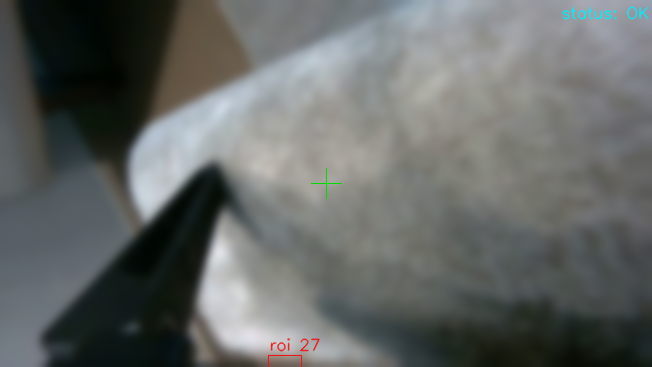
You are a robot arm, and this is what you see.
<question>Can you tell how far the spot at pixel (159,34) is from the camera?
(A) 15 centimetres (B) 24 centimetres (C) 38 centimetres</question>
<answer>C</answer>
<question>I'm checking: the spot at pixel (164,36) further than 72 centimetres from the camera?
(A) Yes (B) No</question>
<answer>B</answer>
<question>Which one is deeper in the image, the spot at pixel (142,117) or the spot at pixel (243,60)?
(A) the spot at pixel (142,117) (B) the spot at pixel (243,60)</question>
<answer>A</answer>
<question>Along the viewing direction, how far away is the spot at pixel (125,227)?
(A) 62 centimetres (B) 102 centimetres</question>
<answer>A</answer>
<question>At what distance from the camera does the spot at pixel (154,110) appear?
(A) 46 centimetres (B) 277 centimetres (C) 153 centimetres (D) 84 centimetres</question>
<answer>A</answer>
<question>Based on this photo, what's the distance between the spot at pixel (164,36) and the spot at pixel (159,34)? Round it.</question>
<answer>1 centimetre</answer>
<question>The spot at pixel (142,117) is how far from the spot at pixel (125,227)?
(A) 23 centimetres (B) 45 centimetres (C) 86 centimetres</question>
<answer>A</answer>
